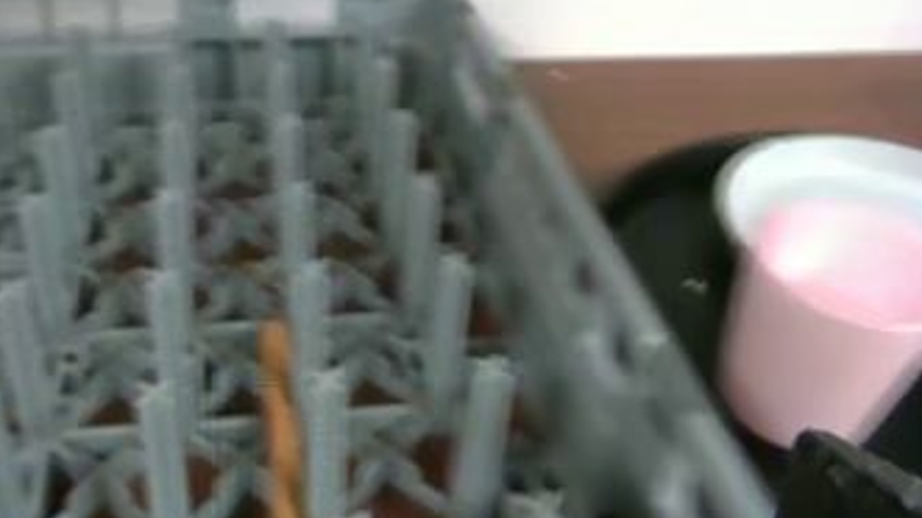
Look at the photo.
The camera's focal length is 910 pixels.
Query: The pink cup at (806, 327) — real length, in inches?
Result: 4.2
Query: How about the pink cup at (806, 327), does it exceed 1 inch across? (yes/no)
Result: yes
